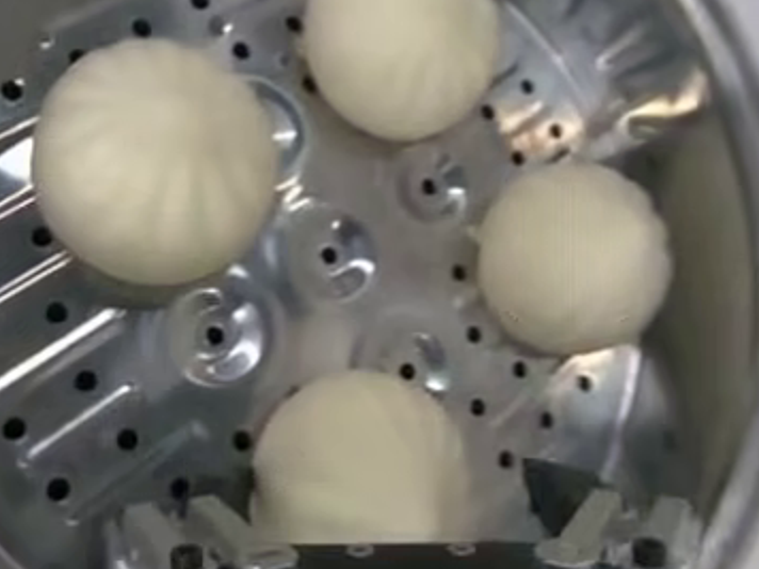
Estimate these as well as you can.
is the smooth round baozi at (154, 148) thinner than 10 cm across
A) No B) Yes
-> B
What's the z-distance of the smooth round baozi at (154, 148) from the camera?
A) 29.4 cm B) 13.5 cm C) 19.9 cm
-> C
